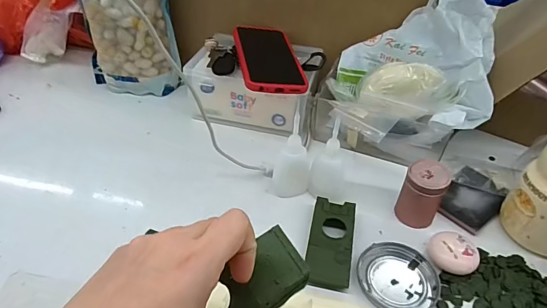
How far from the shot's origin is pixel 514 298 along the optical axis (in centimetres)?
38.1

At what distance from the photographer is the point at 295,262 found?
0.258 meters

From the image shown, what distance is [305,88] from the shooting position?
50.1 cm

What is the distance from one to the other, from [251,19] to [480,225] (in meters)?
0.447

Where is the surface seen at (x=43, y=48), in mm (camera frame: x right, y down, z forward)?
(-413, -190, 702)

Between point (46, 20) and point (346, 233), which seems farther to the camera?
point (46, 20)

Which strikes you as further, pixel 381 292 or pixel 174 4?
pixel 174 4

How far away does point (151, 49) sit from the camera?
60.1 centimetres

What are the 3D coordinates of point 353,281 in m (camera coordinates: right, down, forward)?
(0.079, 0.126, 0.387)

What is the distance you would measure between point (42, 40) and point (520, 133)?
80.2cm

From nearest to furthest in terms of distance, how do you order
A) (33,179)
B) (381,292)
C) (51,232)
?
(381,292), (51,232), (33,179)

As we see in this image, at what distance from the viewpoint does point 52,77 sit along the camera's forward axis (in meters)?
0.677

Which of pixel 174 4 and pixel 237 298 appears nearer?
pixel 237 298

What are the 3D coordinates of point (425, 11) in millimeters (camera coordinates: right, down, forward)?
(215, -202, 554)

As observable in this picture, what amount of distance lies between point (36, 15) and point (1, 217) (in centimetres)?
41.8

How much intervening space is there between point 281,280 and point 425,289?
8.06 inches

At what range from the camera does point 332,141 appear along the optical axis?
1.444 feet

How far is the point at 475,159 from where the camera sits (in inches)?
21.67

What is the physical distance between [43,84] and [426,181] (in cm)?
61.6

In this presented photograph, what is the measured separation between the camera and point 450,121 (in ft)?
1.560

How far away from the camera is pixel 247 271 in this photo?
24.1 centimetres

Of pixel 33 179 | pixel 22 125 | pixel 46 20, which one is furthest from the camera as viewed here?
pixel 46 20

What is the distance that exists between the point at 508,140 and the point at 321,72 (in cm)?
30.0
